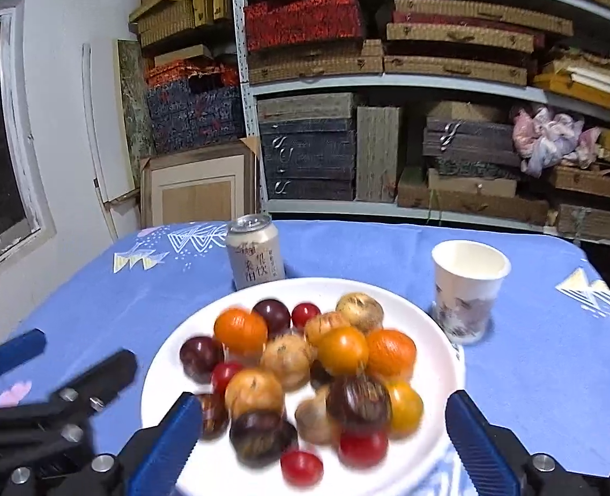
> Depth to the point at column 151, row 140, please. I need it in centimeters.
Roughly 157.0 cm.
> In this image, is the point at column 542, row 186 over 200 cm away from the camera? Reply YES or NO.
NO.
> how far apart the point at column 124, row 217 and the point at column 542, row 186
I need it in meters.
Roughly 1.870 m.
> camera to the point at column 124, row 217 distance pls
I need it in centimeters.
Roughly 147.8 cm.
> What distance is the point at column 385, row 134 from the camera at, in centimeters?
Roughly 121.3 cm.
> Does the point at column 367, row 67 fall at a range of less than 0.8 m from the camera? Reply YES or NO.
NO.
